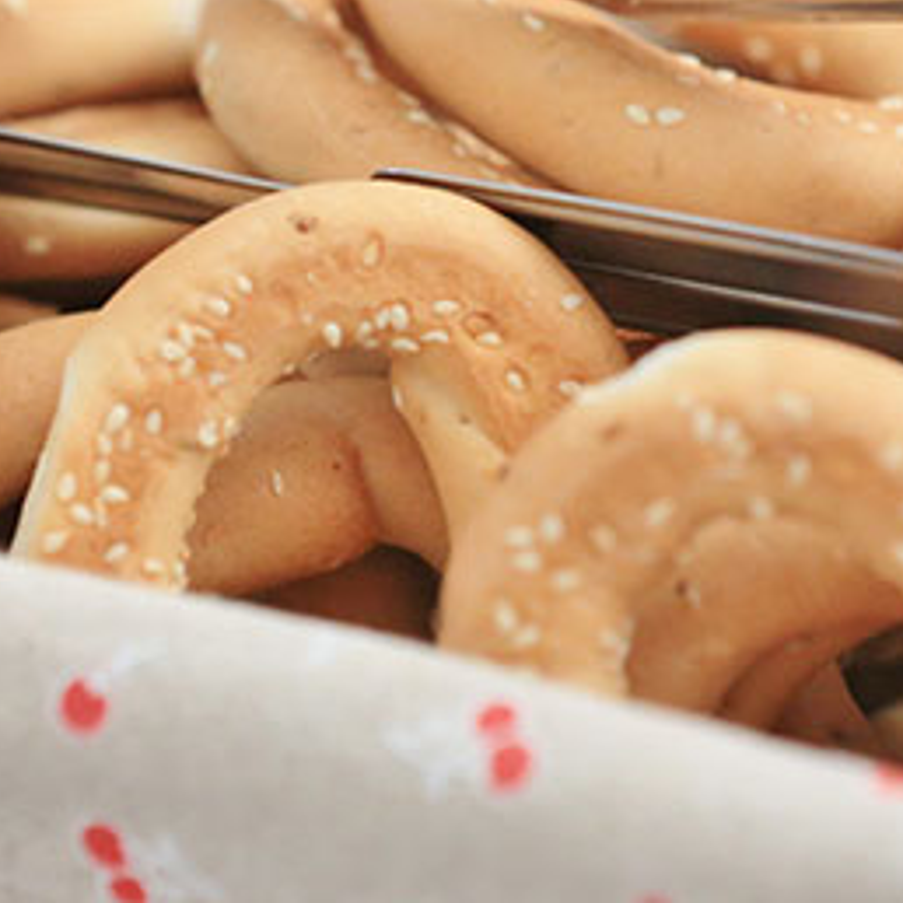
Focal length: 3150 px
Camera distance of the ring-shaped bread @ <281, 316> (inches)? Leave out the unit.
15.3

